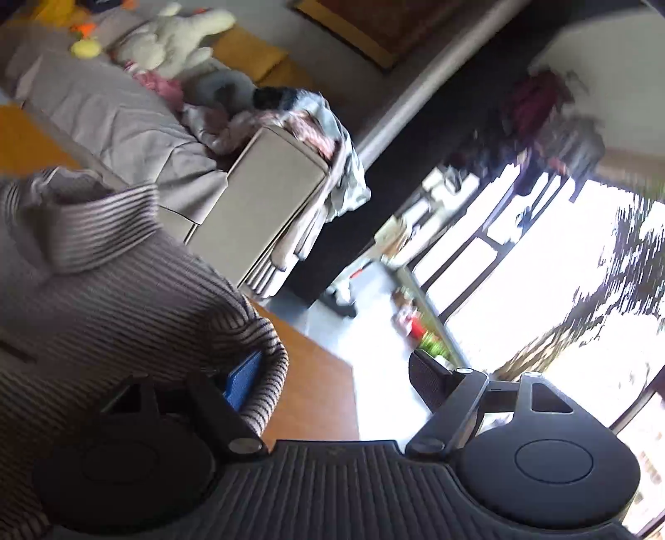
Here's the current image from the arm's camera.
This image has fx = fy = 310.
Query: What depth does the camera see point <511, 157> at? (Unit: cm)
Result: That's 219.5 centimetres.
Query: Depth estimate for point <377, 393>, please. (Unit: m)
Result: It's about 1.496 metres away.
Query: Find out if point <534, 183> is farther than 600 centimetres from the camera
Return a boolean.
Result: false
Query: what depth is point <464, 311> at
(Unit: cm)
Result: 282.3 centimetres, roughly.
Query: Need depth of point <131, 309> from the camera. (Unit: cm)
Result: Roughly 12.7 centimetres from the viewpoint.
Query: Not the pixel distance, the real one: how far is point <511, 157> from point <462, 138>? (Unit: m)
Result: Roughly 1.300 metres.
